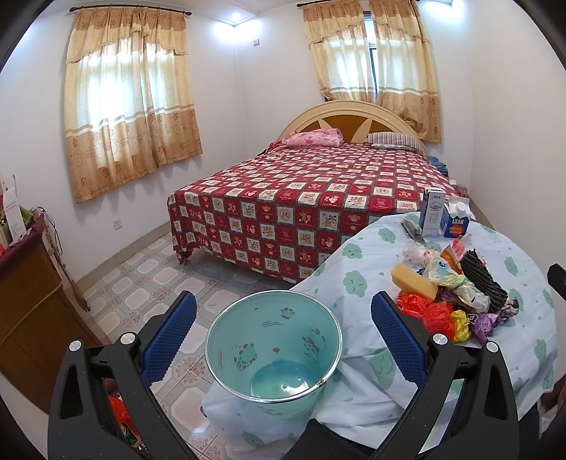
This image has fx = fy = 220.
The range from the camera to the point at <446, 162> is 79.1 in.
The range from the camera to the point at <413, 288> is 11.5 in.
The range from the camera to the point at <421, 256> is 15.2 in.
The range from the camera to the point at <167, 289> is 52.0 in.
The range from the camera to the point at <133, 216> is 68.6 in.
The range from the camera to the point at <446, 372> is 1.8 in.
